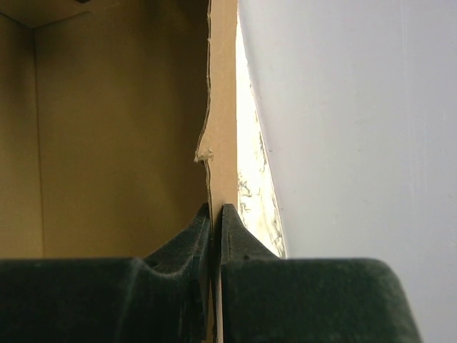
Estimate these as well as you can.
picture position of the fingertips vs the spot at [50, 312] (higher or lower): Higher.
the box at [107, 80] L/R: Left.
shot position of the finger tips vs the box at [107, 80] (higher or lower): Lower.
